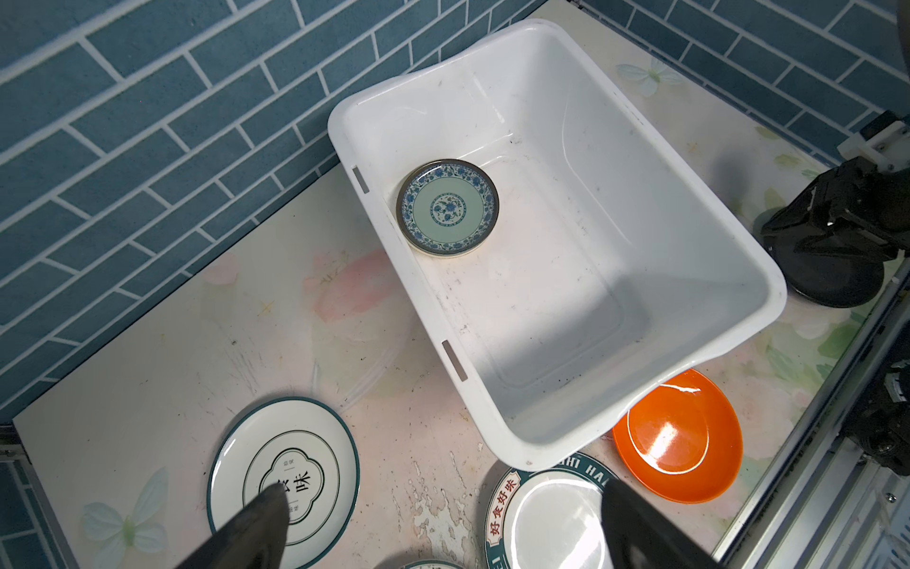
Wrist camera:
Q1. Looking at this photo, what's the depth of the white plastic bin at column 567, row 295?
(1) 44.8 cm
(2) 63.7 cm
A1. (1)

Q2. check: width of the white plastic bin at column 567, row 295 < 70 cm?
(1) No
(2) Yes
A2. (2)

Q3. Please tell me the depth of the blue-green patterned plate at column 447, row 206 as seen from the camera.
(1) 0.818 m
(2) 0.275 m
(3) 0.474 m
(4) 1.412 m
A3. (3)

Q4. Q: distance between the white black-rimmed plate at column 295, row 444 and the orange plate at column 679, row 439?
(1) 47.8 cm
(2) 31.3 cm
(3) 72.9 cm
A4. (1)

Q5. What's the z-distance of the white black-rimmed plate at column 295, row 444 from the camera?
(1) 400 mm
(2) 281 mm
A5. (1)

